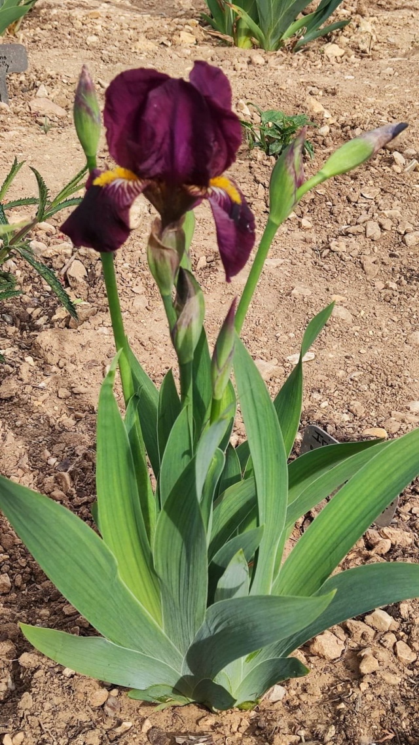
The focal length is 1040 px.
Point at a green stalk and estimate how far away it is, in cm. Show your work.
Position in the image: (114, 311)
Edges: (90, 155), (126, 405)
Size in pixels = sqrt((126 - 90)^2 + (405 - 155)^2) = 253 px
Actual size: about 15.2 cm
Depth = focal length * actual size / size in pixels = 1040 * 15.2 / 253 = 62.5 cm
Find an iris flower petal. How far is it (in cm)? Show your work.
Position in the image: (178, 135)
Edges: (173, 80), (182, 183)
Size in pixels = sqrt((182 - 173)^2 + (183 - 80)^2) = 103 px
Actual size: about 5.5 cm
Depth = focal length * actual size / size in pixels = 1040 * 5.5 / 103 = 55.5 cm
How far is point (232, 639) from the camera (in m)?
0.625
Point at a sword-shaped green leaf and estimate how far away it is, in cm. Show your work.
Position in the image: (123, 501)
Edges: (114, 361), (156, 620)
Size in pixels = sqrt((156 - 114)^2 + (620 - 361)^2) = 262 px
Actual size: about 16.2 cm
Depth = focal length * actual size / size in pixels = 1040 * 16.2 / 262 = 64.3 cm
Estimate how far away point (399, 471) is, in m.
0.653
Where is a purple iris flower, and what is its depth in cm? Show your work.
Position in the image: (167, 160)
Edges: (114, 249), (195, 62)
Size in pixels = sqrt((195 - 114)^2 + (249 - 62)^2) = 204 px
Actual size: about 11.0 cm
Depth = focal length * actual size / size in pixels = 1040 * 11.0 / 204 = 56.1 cm
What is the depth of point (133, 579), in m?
0.666
